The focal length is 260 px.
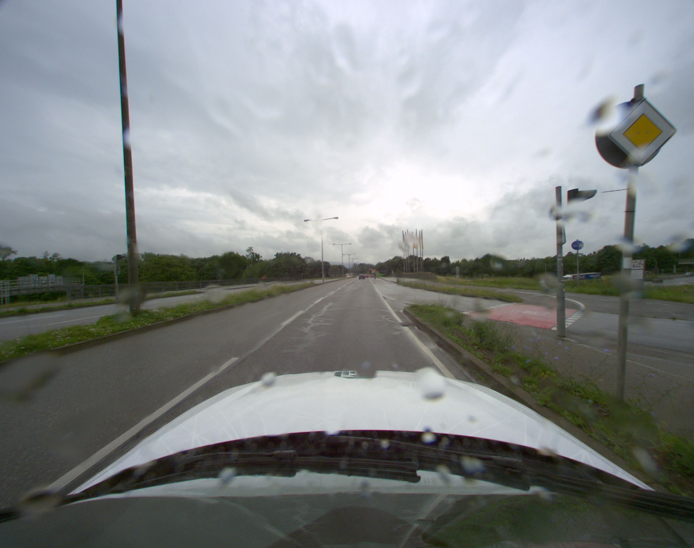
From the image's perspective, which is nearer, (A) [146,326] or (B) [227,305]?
(A) [146,326]

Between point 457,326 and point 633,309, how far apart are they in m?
9.86

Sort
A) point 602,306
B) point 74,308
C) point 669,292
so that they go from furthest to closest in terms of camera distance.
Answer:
point 74,308 → point 669,292 → point 602,306

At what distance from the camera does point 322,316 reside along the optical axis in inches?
352

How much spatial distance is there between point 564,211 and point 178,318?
11.2 meters

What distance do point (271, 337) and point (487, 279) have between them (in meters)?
26.2

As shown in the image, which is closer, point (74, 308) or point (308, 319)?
point (308, 319)

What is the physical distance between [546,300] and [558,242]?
31.7 ft

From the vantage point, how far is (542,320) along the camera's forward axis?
8.27 meters

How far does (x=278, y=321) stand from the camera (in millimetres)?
8107

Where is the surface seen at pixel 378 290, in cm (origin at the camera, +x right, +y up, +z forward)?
(230, -154, 2267)

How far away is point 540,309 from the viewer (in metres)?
11.3

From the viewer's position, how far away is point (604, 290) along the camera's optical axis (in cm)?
1514

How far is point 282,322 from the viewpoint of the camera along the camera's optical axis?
26.3 ft

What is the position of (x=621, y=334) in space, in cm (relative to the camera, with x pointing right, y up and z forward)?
(683, -154, 657)

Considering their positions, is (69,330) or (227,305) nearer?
(69,330)

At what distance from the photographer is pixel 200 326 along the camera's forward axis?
7.52 metres

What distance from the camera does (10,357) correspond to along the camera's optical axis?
4.34m

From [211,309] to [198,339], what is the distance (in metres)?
4.67

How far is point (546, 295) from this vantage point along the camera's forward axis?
15.5m

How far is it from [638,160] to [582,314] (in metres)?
10.1

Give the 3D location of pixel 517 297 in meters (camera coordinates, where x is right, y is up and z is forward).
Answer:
(9.24, -1.38, 14.50)

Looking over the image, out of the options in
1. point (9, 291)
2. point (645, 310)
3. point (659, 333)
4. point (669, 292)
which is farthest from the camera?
point (9, 291)
